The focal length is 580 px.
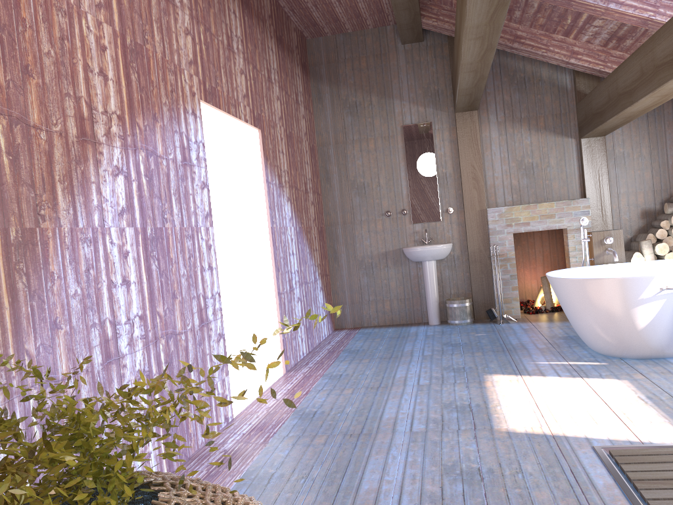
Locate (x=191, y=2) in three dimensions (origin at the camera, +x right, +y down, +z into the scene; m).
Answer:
(-0.97, -1.67, 3.89)

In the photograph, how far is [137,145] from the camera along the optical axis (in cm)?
303

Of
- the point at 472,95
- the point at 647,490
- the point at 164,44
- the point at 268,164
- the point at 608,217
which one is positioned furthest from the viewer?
the point at 608,217

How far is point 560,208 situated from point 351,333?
9.13ft

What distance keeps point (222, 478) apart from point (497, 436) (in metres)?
1.45

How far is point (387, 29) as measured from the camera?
23.2 ft

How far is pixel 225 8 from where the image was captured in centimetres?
453

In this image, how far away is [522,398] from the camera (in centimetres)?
371

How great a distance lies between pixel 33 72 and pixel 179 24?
1561 millimetres

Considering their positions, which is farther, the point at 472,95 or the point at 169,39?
the point at 472,95

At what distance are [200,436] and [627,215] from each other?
215 inches

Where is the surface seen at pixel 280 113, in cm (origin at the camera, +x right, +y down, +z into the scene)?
(-56, -138, 577)

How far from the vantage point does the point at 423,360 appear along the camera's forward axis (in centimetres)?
506

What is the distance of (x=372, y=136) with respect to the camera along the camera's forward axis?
715 cm

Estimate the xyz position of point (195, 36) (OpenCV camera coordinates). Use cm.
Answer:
(-94, -145, 390)

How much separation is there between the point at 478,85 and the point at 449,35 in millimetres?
1178

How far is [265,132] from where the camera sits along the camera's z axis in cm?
525

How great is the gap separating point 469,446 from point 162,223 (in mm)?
2025

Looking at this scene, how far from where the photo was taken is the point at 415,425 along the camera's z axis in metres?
3.40

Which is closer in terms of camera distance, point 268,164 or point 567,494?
point 567,494

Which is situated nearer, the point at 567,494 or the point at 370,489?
the point at 567,494

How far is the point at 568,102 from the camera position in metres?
6.73

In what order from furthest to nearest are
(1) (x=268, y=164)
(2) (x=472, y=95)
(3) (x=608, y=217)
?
1. (3) (x=608, y=217)
2. (2) (x=472, y=95)
3. (1) (x=268, y=164)
